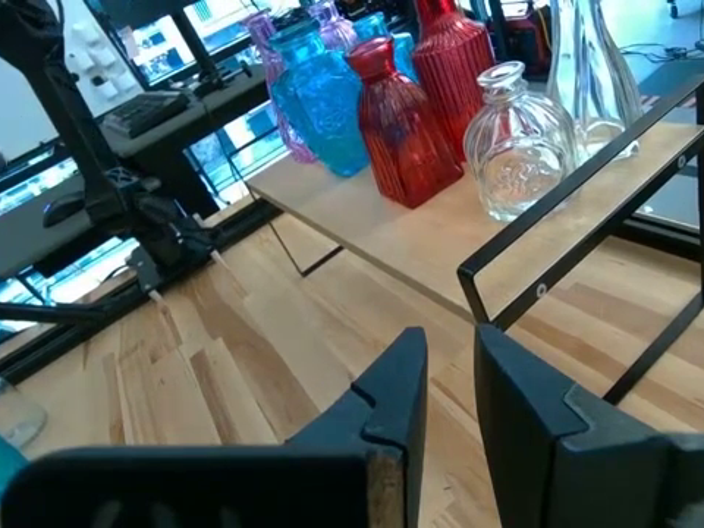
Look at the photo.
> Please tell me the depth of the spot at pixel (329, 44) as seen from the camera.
It's 40.0 cm away.
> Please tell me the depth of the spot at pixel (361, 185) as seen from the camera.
It's 41.8 cm away.
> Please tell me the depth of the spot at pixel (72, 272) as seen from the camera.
It's 103.2 cm away.
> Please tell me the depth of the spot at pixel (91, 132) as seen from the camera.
It's 69.4 cm away.
